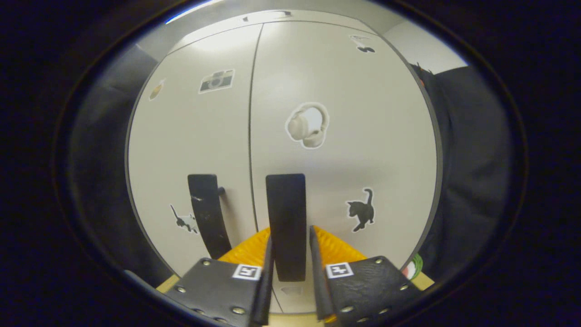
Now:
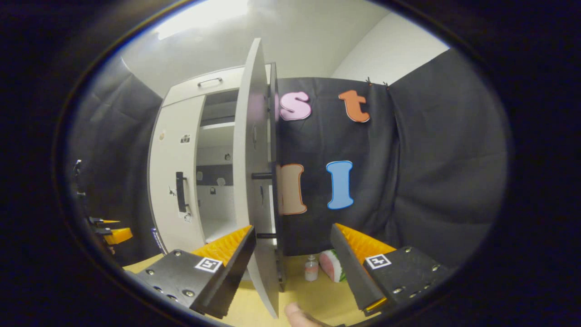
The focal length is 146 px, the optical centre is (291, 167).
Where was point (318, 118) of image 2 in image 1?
hidden
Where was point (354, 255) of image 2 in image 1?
on the gripper
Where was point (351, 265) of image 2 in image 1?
on the gripper
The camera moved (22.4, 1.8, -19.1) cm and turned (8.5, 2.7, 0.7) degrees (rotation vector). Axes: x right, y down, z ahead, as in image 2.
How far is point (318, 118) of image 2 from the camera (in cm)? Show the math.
In image 1: hidden, so can't triangulate
Estimated depth ≈ 81.7 cm
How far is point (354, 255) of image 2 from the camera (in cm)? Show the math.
In image 1: it moves with the camera, so can't triangulate
Estimated depth ≈ 8.2 cm
